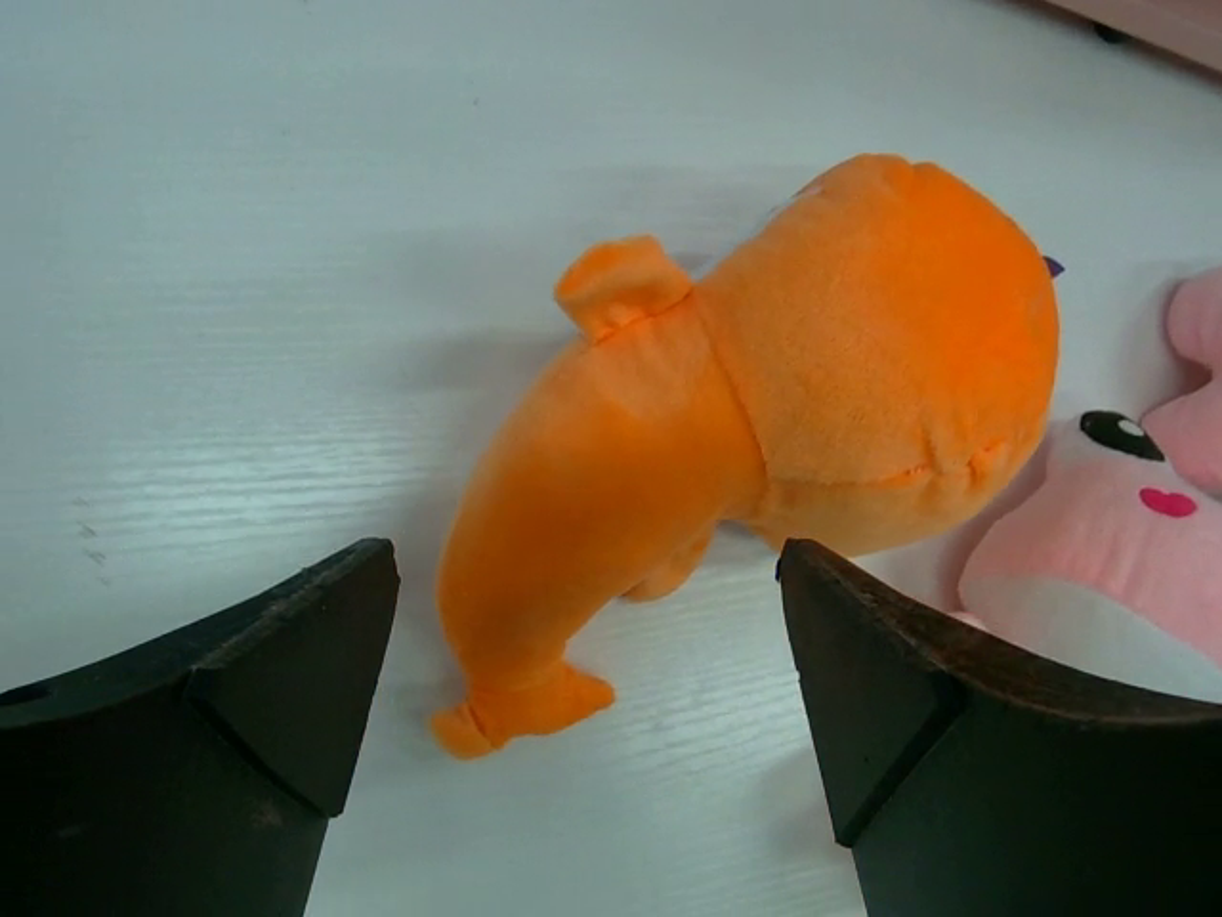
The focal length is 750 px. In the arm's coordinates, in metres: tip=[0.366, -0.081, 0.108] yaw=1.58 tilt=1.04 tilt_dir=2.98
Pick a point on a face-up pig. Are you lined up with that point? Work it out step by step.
Face-up pig: pixel (1096, 577)
Where the gripper would land, going straight down: (552, 553)
Error right in the image ≈ 0.168 m
Error up in the image ≈ -0.010 m
Image right, in the arm's axes = (cos(yaw), sin(yaw)) = (cos(1.58), sin(1.58)) = (-0.009, 1.000)
Image up, in the arm's axes = (-sin(yaw), cos(yaw)) = (-1.000, -0.009)
Move = error right * image right + error up * image up = 0.168 * (-0.009, 1.000) + (-0.010) * (-1.000, -0.009) = (0.008, 0.168) m
New position = tip + move = (0.366, -0.081) + (0.008, 0.168) = (0.374, 0.087) m
Length of the move = sqrt(0.008^2 + 0.168^2) = 0.168 m
Lined up (within 0.02 m)? 0.168 >= 0.02, so no
